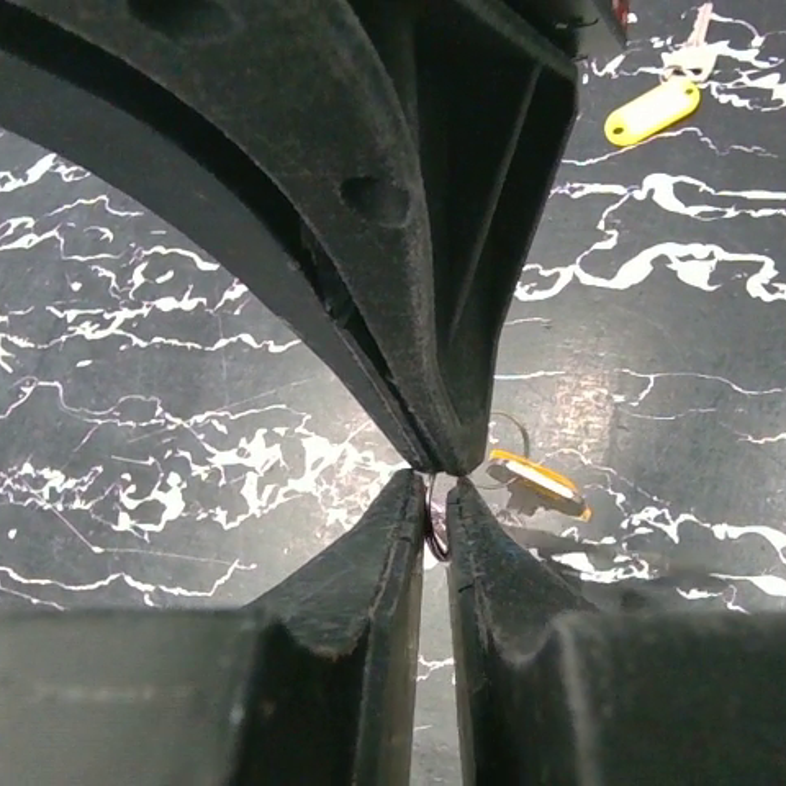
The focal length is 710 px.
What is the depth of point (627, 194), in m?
0.346
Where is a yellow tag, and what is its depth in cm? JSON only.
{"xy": [667, 105], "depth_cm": 35.4}
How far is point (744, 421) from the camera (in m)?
0.291
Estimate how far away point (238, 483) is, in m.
0.353
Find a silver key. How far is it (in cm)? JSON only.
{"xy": [690, 61], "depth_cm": 36.3}
